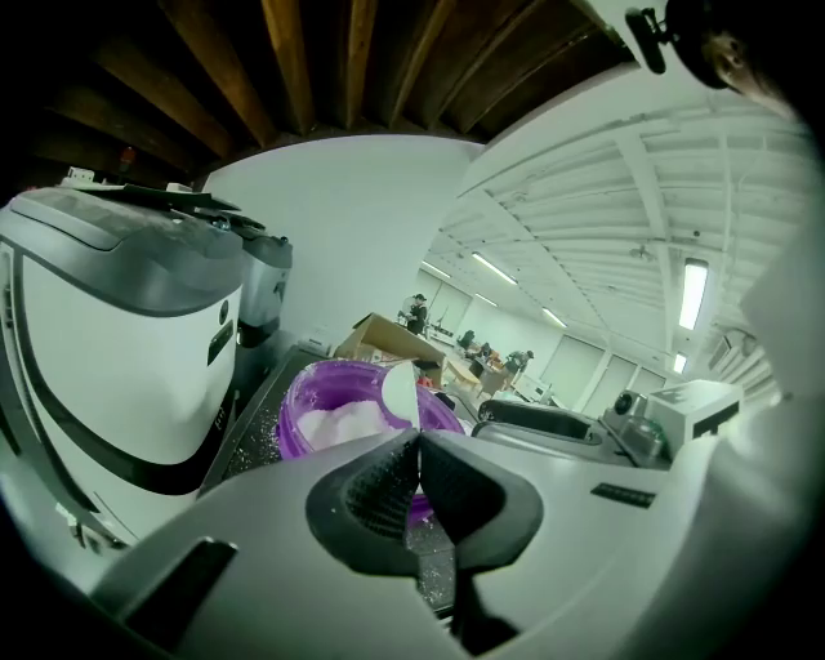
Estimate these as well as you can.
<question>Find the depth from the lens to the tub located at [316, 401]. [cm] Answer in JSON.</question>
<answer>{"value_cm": 19.5}</answer>
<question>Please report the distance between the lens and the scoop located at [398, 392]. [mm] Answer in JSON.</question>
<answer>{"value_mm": 142}</answer>
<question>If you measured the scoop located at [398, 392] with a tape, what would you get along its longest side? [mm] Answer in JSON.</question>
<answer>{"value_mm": 42}</answer>
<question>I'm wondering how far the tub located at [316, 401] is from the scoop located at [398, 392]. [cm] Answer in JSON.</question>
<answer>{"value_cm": 11.4}</answer>
